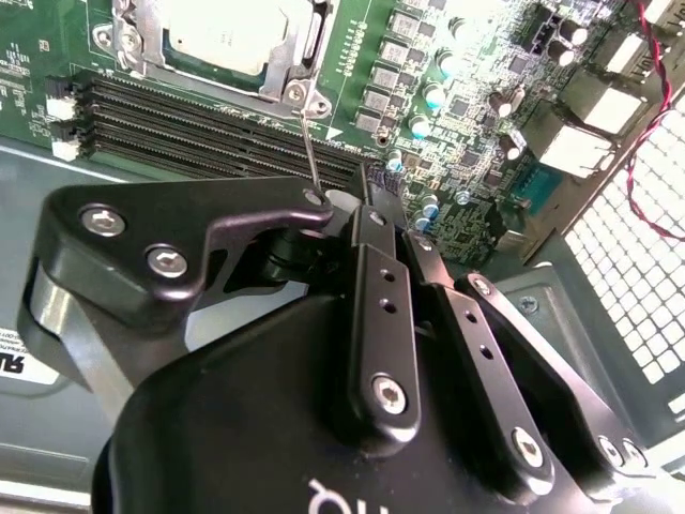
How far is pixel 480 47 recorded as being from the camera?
17.3 cm

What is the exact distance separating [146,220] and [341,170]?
0.14m

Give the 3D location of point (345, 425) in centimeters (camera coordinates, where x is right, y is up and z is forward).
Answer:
(0.1, -2.6, 6.5)

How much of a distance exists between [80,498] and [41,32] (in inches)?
7.04

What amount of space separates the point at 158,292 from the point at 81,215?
2.0cm

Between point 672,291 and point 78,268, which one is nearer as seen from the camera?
point 78,268

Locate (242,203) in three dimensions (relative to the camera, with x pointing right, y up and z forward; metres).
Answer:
(-0.023, 0.012, 0.099)

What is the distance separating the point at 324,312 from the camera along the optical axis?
8.9cm

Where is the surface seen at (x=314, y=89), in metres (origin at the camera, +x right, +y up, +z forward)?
(-0.011, 0.072, 0.185)

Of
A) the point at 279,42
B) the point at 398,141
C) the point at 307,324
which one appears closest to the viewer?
the point at 307,324

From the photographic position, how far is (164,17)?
16.3 centimetres

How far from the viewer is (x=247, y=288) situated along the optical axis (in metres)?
0.11

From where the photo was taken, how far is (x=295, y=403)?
6.7 cm

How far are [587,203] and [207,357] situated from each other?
17.1cm

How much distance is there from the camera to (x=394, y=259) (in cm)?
11.0

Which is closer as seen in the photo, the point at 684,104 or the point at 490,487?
the point at 490,487

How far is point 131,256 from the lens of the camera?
0.233ft

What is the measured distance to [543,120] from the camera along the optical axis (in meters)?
0.18

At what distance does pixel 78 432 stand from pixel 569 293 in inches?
7.17

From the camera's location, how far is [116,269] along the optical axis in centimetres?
6.8

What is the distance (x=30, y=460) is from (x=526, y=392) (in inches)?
5.19

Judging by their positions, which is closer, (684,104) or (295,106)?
(684,104)

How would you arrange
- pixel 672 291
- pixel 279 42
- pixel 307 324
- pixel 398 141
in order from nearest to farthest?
1. pixel 307 324
2. pixel 672 291
3. pixel 279 42
4. pixel 398 141
